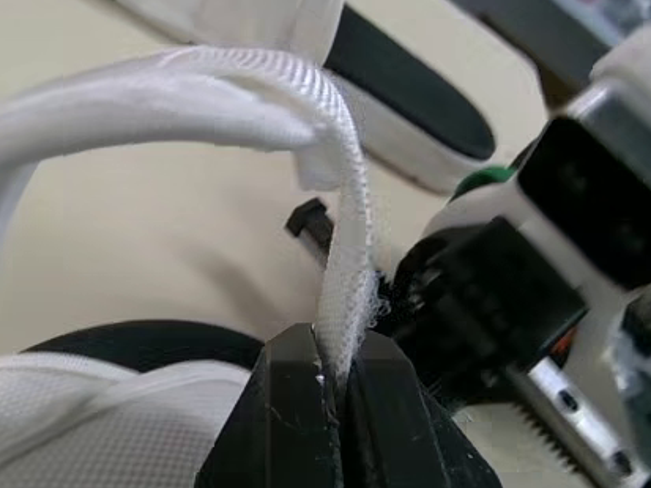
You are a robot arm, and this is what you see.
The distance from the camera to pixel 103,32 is 0.256 m.
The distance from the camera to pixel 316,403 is 0.069 m.
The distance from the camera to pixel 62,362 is 0.118 m.
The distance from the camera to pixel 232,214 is 0.229 m.
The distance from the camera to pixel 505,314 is 0.154 m.
